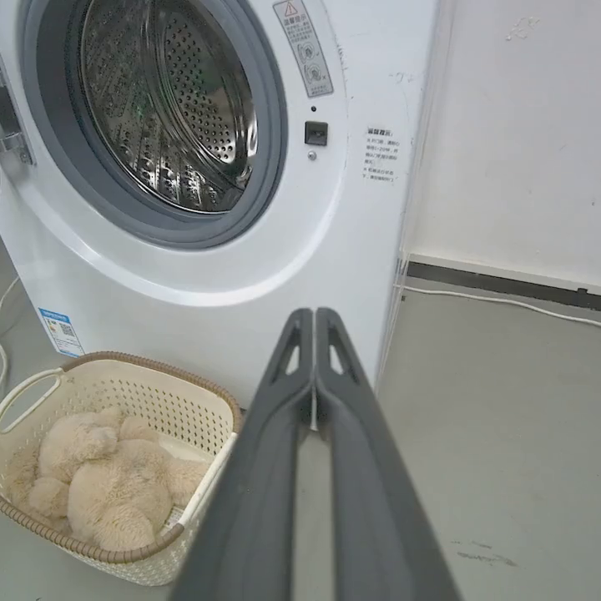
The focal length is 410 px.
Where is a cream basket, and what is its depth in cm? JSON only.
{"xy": [190, 410], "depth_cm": 60.4}
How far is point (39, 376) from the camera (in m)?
0.554
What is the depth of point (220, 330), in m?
0.577
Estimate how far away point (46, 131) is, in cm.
50.7
